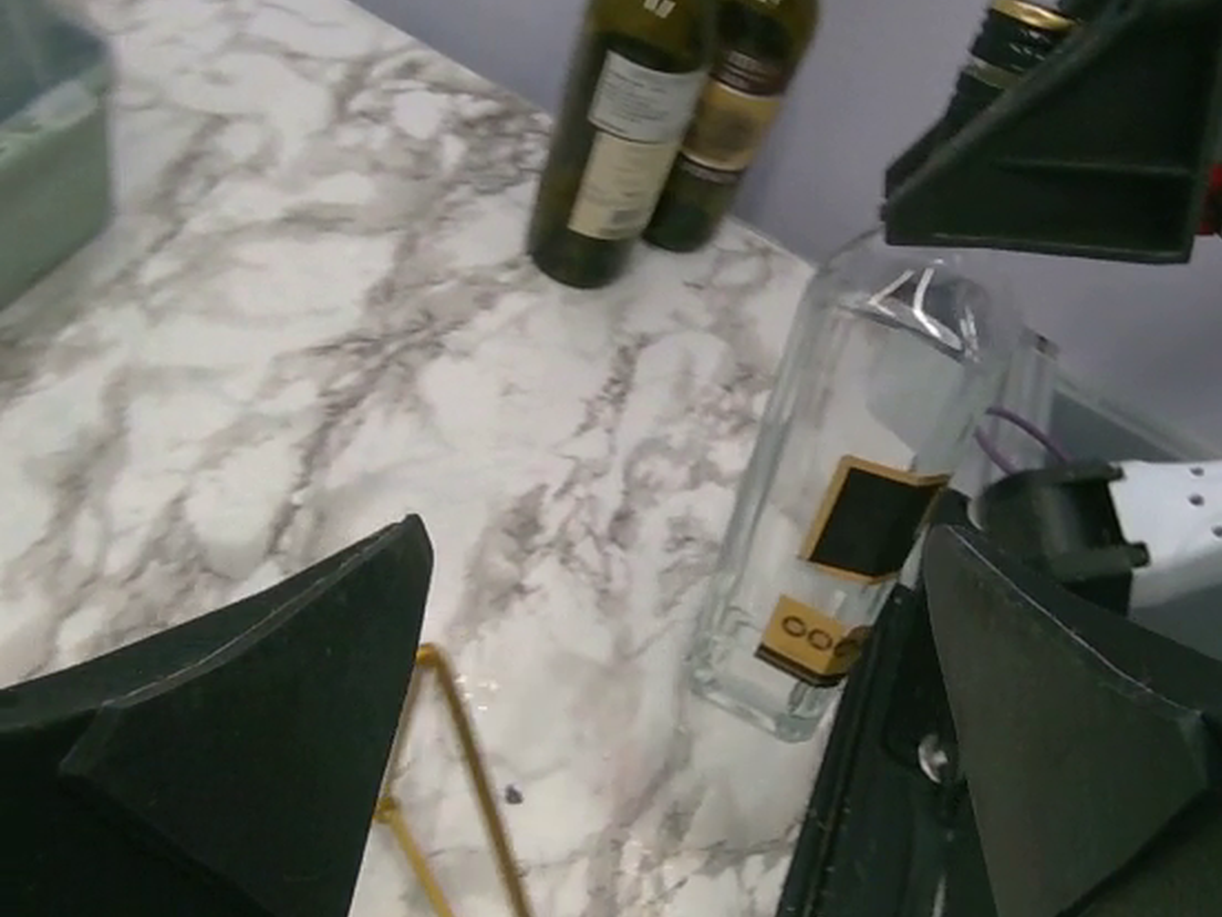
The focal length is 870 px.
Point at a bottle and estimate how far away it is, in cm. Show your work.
Pixel: (647, 38)
Edges: (572, 69), (693, 103)
Size in pixels = sqrt((693 - 572)**2 + (103 - 69)**2) = 126 px
Actual size ~ 6.9 cm
Distance from the camera = focal length * actual size / size in pixels = 870 * 6.9 / 126 = 47.6 cm
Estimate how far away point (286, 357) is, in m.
0.487
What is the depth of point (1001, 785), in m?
0.109
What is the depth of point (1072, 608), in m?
0.104
